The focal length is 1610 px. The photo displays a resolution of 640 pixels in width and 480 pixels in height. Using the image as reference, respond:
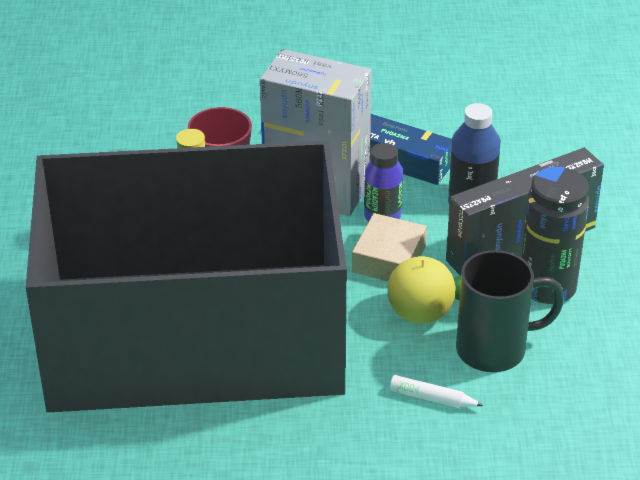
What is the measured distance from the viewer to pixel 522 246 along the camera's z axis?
1715 mm

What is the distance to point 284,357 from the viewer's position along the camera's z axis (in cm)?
158.9

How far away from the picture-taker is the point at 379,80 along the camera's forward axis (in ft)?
6.70

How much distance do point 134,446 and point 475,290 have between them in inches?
14.49

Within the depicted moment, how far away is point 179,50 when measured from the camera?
209.4 centimetres

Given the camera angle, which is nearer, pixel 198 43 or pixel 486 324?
pixel 486 324

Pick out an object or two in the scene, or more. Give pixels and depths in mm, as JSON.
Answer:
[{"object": "box", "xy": [321, 114], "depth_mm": 1761}, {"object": "mug", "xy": [499, 319], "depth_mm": 1604}]

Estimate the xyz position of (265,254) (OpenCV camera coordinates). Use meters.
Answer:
(-0.059, 0.016, 1.757)

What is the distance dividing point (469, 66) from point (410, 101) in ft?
0.36

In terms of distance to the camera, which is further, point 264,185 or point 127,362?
point 264,185

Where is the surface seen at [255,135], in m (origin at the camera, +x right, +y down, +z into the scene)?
(-0.078, -0.127, 1.957)

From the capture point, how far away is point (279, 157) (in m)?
1.67

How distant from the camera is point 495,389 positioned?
1635 mm

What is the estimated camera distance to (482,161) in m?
1.79

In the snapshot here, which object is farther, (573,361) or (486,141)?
(486,141)

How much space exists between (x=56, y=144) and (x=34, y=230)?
1.306 feet

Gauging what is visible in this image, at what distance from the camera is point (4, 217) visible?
1841mm

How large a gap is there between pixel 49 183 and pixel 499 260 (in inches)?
18.50
